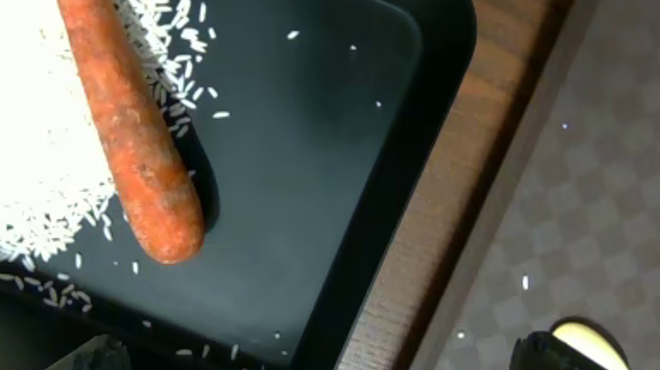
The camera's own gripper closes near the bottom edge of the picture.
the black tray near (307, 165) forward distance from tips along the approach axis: 13.2 cm
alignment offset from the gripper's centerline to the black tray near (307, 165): 0.4 cm to the left, 2.6 cm down
